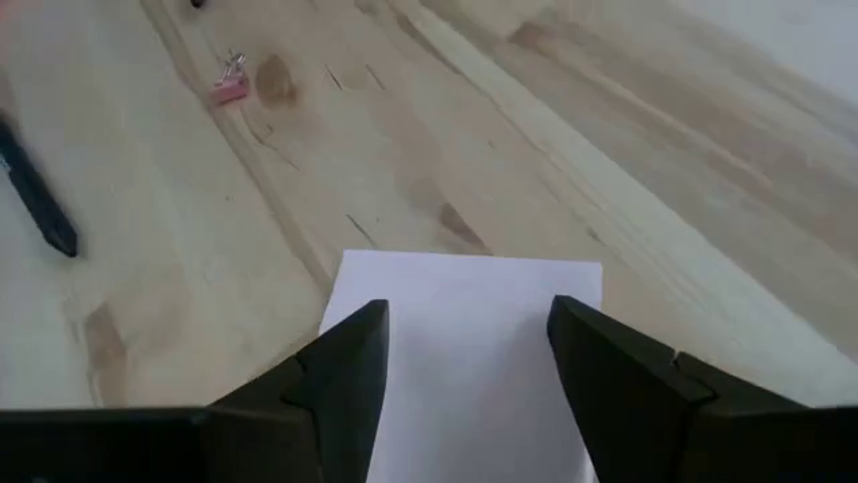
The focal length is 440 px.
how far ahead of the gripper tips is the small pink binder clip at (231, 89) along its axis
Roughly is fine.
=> Approx. 7cm
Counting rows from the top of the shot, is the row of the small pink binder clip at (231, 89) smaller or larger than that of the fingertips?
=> Smaller
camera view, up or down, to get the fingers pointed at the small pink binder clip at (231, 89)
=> Up
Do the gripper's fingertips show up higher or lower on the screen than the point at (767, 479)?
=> Higher
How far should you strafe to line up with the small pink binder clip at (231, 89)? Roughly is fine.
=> Left 9cm
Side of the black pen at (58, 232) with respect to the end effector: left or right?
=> Left
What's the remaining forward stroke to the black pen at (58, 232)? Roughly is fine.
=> Approx. 5cm
